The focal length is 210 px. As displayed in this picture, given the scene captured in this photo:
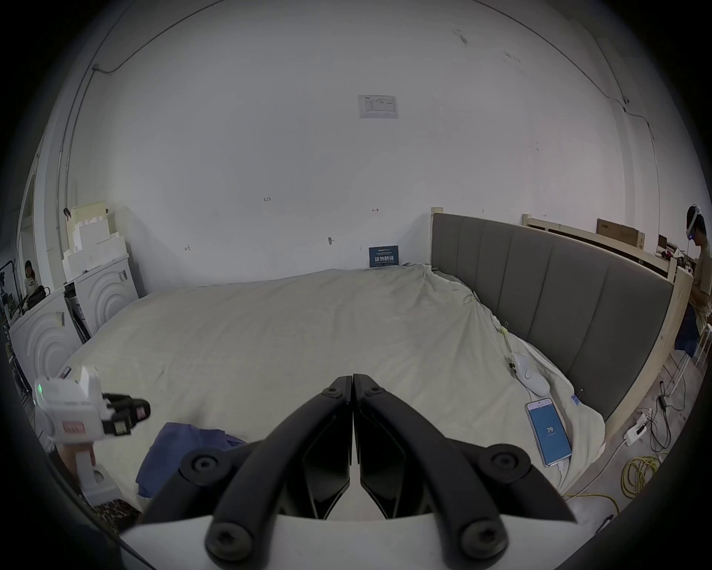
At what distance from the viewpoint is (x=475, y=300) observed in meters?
0.660

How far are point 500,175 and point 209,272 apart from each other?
2.087 m

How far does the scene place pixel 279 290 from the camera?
0.979 meters

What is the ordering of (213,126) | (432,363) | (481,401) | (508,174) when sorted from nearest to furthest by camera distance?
(481,401) → (432,363) → (213,126) → (508,174)

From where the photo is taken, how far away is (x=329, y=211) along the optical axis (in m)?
1.139

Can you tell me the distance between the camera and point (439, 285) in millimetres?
838

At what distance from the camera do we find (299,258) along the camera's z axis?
1.217 m

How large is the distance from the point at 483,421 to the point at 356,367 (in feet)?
1.017

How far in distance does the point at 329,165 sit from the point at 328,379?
106.5 centimetres

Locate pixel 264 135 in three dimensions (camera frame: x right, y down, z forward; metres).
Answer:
(-0.524, -0.859, 0.936)

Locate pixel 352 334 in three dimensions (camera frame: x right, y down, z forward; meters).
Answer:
(-0.012, 0.144, 0.613)

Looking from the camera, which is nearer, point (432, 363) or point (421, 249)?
point (432, 363)

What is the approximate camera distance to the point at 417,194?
3.742 ft

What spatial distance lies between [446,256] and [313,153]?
90.3 cm

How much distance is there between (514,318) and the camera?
1.649 feet

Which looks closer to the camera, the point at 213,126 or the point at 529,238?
the point at 529,238

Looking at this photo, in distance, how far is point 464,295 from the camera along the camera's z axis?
2.310 ft

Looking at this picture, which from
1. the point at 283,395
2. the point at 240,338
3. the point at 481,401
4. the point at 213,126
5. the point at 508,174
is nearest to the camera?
the point at 481,401

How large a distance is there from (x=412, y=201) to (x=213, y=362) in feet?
4.023

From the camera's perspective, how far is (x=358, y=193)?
111.6cm

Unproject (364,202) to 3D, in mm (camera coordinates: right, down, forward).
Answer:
(45, -474, 1138)

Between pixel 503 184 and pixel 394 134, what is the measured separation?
0.844m
